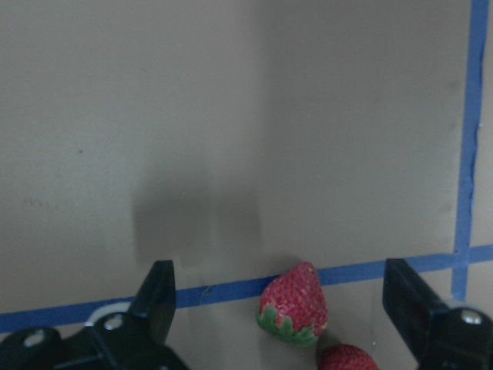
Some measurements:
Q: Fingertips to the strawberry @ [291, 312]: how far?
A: 0.018 meters
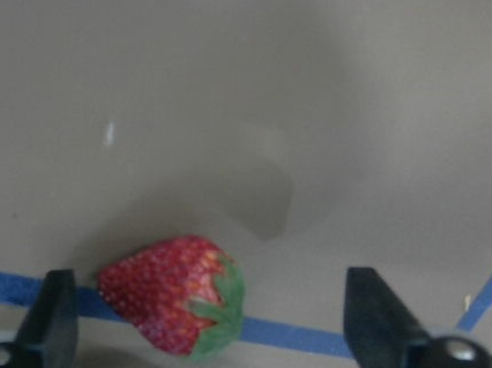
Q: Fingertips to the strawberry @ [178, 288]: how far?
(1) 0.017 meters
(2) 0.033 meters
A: 2
